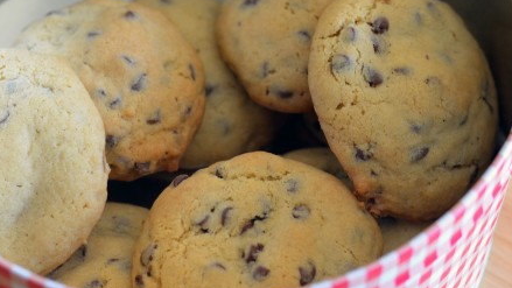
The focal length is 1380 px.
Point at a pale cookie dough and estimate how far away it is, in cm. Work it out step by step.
Position in the image: (251, 231)
Edges: (134, 250), (372, 217)
Span in the image = sqrt((372 - 134)^2 + (250 - 217)^2) = 240 px
Real span ≈ 7.0 cm
Depth = focal length * real span / span in the image = 1380 * 7.0 / 240 = 40.2 cm
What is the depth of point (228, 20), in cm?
46.4
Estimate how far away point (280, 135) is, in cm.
49.1
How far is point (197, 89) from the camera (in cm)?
45.4
